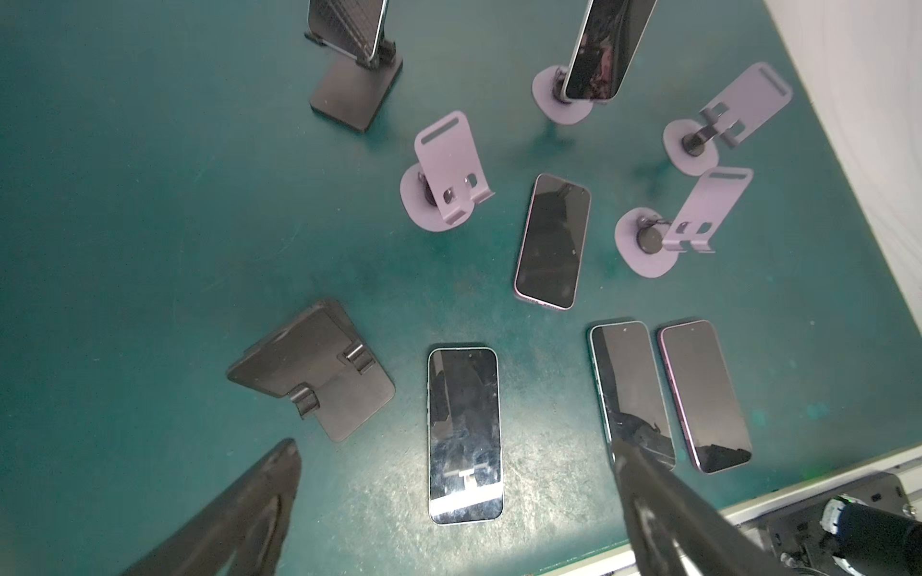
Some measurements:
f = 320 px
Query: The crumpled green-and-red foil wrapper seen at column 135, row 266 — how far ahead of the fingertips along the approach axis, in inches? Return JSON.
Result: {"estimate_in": null}
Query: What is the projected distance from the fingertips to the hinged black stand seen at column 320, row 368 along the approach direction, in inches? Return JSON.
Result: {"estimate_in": 5.4}
